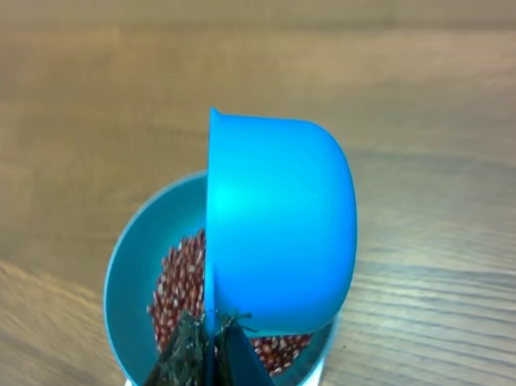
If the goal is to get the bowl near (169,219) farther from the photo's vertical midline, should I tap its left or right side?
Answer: right
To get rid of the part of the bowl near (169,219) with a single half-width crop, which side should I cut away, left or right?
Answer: left
